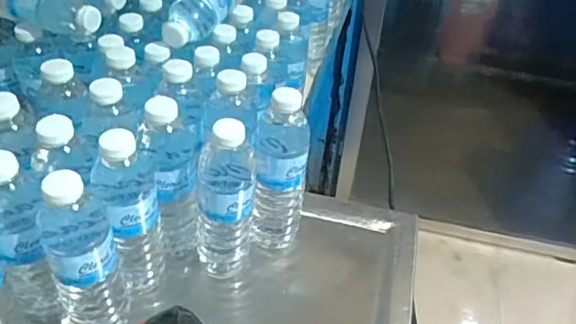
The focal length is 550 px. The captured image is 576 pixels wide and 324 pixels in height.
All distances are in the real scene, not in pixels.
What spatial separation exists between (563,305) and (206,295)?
5.408 ft

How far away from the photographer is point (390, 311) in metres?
0.624

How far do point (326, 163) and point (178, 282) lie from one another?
1363 mm

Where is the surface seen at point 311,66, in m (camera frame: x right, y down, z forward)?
(0.045, -0.183, 1.051)

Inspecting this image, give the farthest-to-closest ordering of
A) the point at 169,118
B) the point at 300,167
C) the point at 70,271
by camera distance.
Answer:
the point at 300,167 → the point at 169,118 → the point at 70,271

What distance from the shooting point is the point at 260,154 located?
58.7cm

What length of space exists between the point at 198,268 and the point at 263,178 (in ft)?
0.461

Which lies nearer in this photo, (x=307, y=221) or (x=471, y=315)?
(x=307, y=221)

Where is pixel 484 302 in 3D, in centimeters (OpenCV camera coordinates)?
(66.4, 47.5, 185.0)

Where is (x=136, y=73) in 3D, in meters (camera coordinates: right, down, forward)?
(-0.174, -0.101, 0.626)

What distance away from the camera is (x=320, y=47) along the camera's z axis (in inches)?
41.65

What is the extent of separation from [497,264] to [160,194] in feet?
5.190

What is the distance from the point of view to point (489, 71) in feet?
8.742

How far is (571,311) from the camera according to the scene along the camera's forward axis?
1859 millimetres

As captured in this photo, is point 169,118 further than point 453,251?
No

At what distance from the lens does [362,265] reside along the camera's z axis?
0.684m

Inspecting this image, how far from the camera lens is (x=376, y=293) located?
25.45 inches

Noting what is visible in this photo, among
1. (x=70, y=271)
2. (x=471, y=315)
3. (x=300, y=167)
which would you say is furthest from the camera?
(x=471, y=315)

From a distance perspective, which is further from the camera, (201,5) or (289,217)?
(201,5)

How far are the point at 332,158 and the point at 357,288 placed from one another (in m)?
1.318

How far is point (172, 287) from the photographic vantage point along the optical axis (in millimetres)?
629

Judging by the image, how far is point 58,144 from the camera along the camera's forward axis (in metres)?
0.506

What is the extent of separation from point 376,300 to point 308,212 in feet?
0.489
